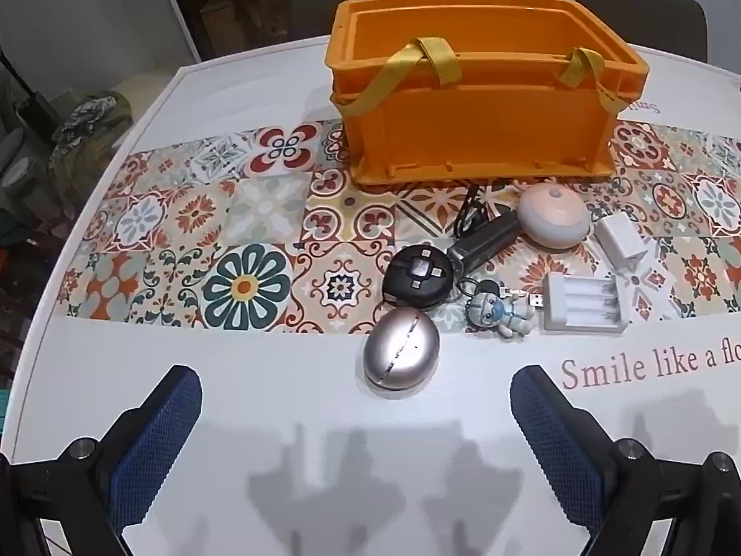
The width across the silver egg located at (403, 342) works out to 5.1 centimeters.
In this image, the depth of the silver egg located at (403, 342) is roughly 26.5 centimeters.
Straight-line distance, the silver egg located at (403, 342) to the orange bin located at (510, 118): 22.1 centimeters.
